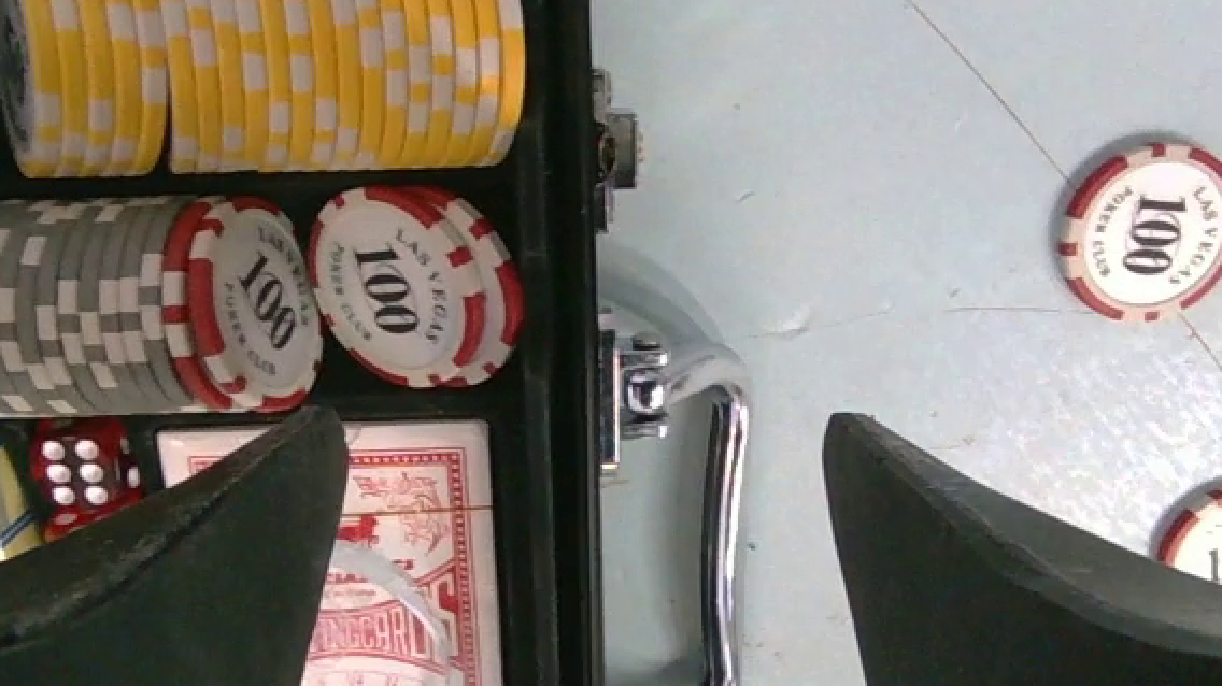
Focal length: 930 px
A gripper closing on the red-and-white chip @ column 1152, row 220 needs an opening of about 4.0 cm.
